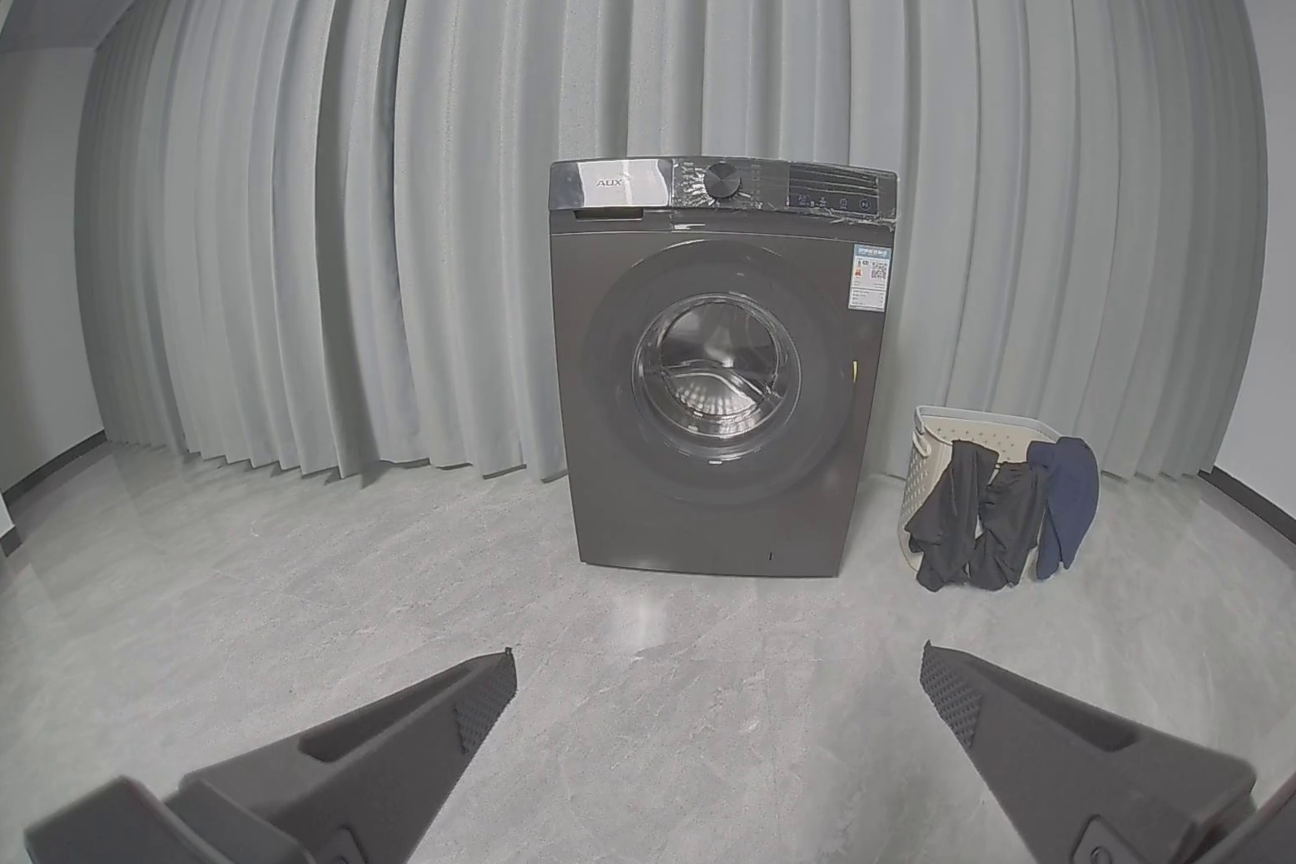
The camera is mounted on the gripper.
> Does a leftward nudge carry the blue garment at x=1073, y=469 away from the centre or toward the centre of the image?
Toward the centre.
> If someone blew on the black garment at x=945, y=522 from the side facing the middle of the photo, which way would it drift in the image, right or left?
Right.
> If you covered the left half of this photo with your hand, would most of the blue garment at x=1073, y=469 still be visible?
Yes.
